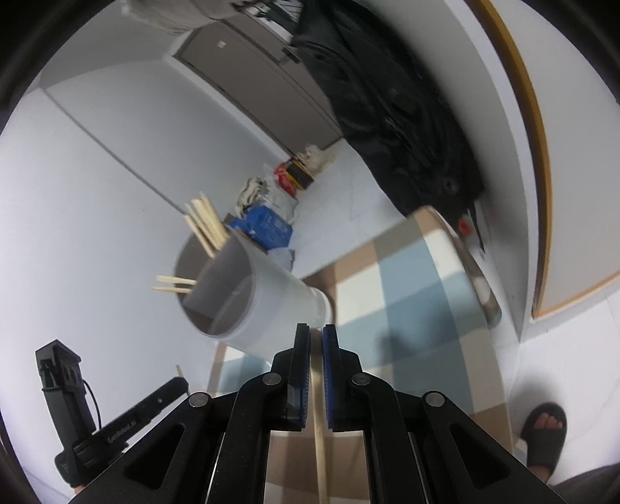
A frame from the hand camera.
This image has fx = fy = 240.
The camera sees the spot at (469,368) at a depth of 14 centimeters.
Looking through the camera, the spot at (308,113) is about 202 centimeters away.
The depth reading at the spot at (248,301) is 23 centimeters.
